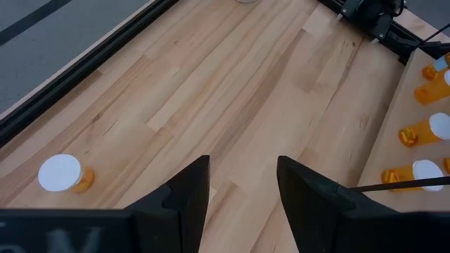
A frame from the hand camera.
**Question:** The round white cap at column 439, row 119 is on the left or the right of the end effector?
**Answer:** Pretty sure it's right.

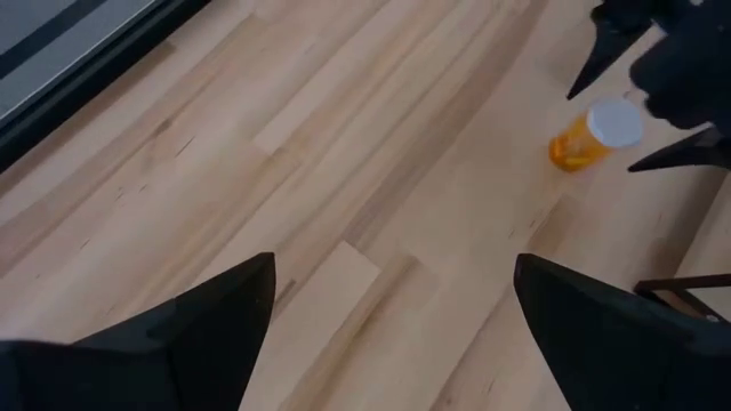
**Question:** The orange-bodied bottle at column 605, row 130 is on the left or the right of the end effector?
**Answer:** Pretty sure it's right.

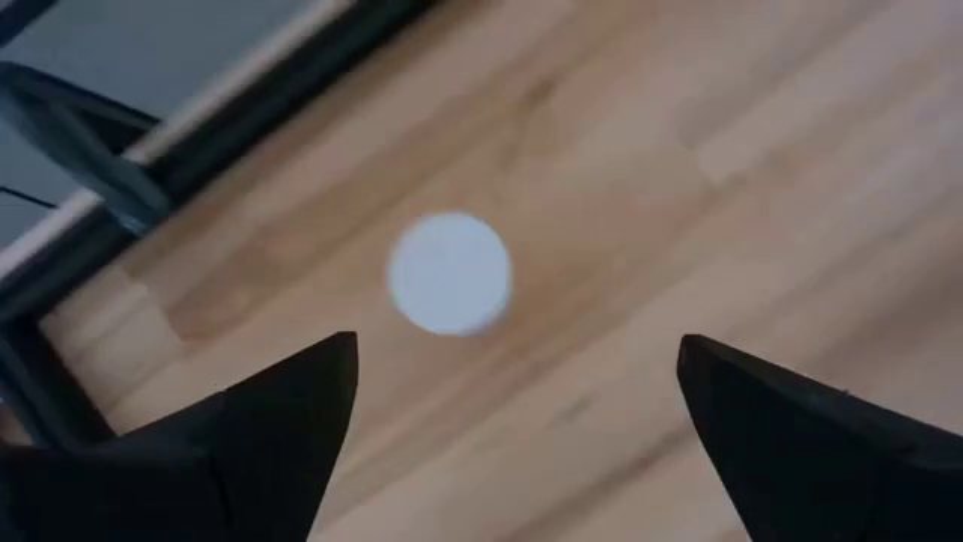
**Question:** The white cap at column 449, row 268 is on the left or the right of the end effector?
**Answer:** Pretty sure it's left.

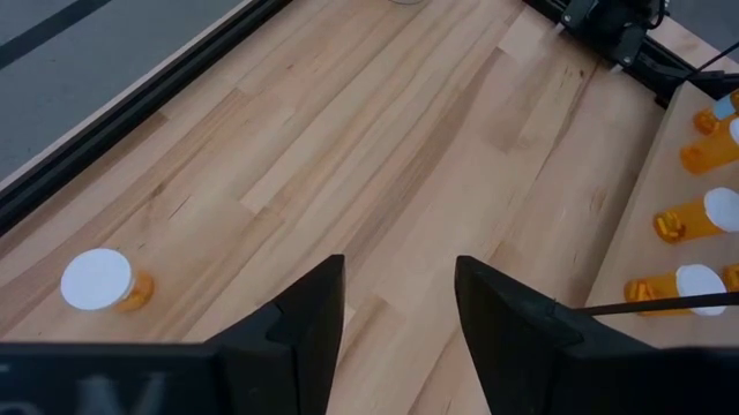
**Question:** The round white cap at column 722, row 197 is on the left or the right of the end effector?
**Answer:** Pretty sure it's right.

